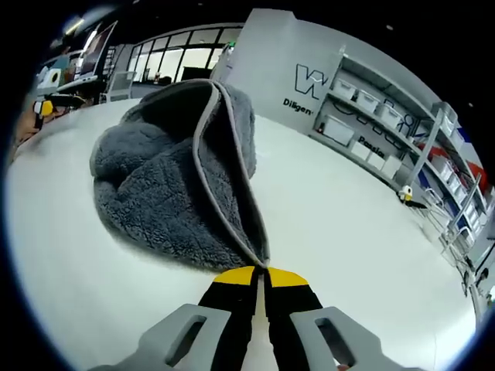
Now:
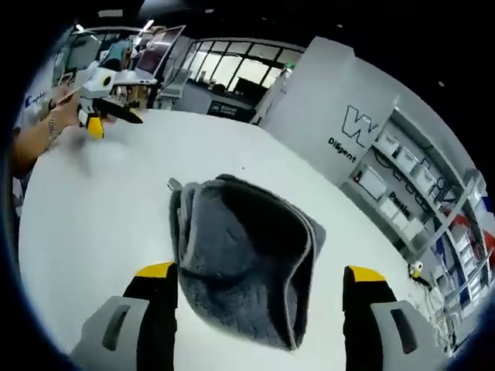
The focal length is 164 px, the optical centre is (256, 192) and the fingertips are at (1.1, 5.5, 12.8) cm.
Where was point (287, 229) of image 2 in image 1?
[198, 102]
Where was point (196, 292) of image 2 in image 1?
[100, 193]
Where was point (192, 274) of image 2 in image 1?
[101, 177]
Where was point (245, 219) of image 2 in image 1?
[164, 123]
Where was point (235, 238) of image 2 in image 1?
[150, 136]
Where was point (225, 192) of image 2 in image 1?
[145, 110]
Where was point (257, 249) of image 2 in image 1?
[175, 139]
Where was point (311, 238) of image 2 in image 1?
[219, 90]
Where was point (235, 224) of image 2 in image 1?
[153, 128]
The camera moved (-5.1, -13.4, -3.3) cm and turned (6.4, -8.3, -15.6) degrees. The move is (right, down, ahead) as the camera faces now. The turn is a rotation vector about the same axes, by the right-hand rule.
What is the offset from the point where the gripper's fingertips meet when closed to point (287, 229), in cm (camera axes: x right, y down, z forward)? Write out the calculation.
Match in image 1: (198, 102)
Lens distortion: too large to triangulate
Estimated depth: about 19.4 cm
Right of the camera: about 3.8 cm
Down from the camera: about 4.5 cm
Offset = (right, down, depth) - fingertips = (3.8, 4.5, 19.4) - (1.1, 5.5, 12.8) = (2.7, -1.0, 6.6) cm
Between the fingers? no
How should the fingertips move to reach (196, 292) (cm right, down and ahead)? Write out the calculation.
Match in image 1: (100, 193)
Lens distortion: too large to triangulate
Estimated depth: about 14.9 cm
Right of the camera: about -6.7 cm
Down from the camera: about 11.3 cm
Offset = (right, down, depth) - fingertips = (-6.7, 11.3, 14.9) - (1.1, 5.5, 12.8) = (-7.8, 5.8, 2.1) cm
Between the fingers? no
